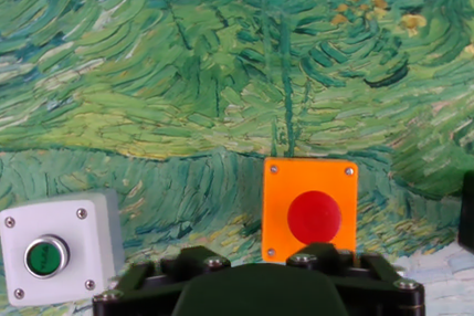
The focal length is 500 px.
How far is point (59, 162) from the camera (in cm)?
44.0
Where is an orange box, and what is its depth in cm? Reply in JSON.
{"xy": [309, 185], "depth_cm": 38.4}
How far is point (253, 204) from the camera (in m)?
0.446
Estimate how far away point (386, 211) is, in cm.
45.3
